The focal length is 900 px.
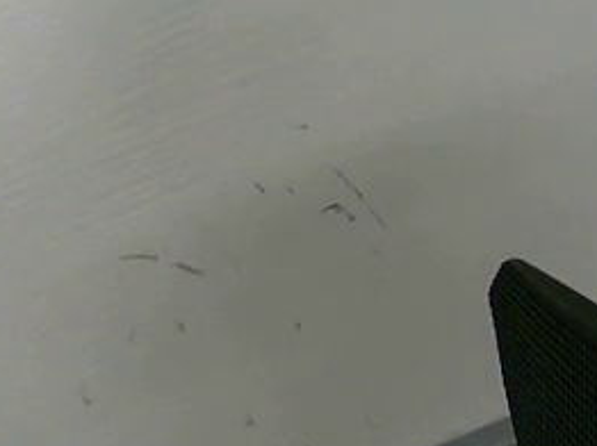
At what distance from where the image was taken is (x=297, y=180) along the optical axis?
1.241ft

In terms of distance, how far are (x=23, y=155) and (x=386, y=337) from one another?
17.6cm

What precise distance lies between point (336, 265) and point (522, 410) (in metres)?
0.26

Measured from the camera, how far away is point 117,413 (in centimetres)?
39.6

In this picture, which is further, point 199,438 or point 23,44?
point 199,438

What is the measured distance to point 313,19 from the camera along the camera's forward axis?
360mm

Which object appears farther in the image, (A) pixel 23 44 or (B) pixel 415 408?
(B) pixel 415 408

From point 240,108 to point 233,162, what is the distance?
0.076 feet

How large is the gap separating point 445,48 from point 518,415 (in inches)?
10.12

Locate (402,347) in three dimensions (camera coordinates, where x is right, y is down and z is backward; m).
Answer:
(0.046, 0.055, -0.407)

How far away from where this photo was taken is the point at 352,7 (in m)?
0.36

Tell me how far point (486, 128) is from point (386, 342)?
4.11 inches

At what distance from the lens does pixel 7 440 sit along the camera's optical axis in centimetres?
39.2

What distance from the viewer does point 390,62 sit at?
370mm

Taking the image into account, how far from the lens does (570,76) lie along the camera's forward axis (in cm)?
38.3

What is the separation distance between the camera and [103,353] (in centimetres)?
38.7

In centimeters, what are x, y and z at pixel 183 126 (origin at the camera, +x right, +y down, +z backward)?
(-4.7, -4.0, -36.4)

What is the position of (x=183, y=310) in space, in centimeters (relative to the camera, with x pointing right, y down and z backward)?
(-5.0, 3.7, -38.7)

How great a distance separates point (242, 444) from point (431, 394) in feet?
0.29

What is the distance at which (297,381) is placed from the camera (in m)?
0.40
